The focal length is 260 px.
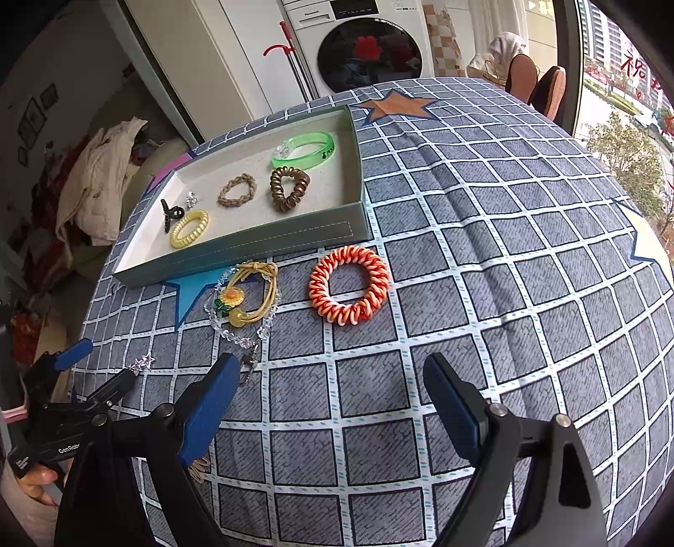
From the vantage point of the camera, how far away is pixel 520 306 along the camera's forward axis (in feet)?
0.416

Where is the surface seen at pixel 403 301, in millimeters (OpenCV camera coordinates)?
(45, 9, 153)

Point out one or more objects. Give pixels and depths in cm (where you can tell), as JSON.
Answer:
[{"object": "orange coil tie", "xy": [349, 289]}, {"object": "grey-green tray", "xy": [253, 248], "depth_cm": 19.2}]

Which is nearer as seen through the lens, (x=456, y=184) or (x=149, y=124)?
(x=456, y=184)

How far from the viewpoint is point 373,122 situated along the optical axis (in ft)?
0.960

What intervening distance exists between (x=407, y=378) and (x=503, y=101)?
1.471ft

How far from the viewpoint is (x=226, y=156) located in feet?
1.066

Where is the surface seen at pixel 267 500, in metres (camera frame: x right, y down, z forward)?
(-0.036, 0.123, 0.109)

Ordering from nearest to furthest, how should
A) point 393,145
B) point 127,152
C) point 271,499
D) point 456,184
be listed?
point 271,499 → point 456,184 → point 393,145 → point 127,152

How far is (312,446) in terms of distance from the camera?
12.3 cm

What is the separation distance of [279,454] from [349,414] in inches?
1.89

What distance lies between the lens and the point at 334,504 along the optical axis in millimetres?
101

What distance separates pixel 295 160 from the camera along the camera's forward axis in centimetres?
24.5

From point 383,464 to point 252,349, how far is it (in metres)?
0.110

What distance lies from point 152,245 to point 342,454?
0.331 metres

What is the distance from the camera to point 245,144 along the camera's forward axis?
0.312 metres

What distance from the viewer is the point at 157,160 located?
811 millimetres
